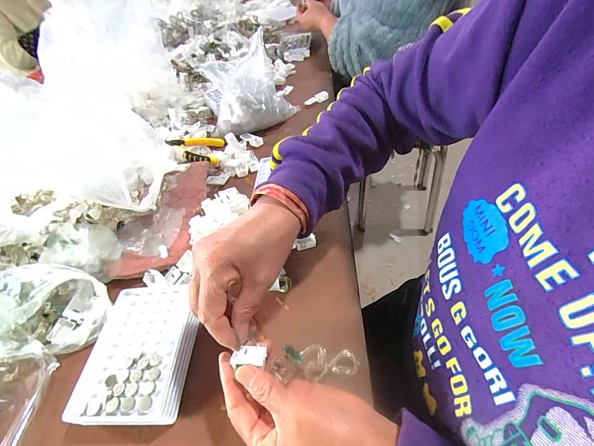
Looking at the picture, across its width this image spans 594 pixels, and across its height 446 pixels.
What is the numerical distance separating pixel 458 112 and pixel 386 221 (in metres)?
1.122

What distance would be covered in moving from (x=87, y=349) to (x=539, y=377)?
42.3 centimetres

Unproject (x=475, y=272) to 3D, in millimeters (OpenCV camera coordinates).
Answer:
(133, 37, 218)

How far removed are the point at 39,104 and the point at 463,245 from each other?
79.6cm

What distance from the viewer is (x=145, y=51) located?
0.712 m

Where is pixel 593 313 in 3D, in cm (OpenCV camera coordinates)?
(15.2, 4.6, 15.0)

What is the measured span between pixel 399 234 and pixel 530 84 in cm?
112.3

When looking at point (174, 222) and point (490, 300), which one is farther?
point (174, 222)

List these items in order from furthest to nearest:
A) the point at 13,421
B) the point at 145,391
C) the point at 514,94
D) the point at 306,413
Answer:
the point at 13,421 > the point at 145,391 > the point at 306,413 > the point at 514,94

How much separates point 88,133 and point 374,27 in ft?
2.136

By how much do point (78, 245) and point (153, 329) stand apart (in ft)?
0.531

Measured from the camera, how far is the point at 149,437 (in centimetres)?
26.9

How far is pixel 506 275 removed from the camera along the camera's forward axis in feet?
0.637

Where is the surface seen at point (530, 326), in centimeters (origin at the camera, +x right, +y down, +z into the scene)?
(13.7, 6.1, 17.1)

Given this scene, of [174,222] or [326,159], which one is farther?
[174,222]

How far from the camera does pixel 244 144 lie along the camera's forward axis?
0.572 meters

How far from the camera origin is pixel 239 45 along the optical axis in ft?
2.715

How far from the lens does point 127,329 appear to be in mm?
316

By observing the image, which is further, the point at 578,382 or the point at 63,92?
the point at 63,92

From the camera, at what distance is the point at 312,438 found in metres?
0.199

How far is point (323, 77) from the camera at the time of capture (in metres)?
0.726

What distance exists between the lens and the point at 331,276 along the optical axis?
355 mm

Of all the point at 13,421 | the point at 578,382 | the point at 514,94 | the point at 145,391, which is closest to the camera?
the point at 578,382
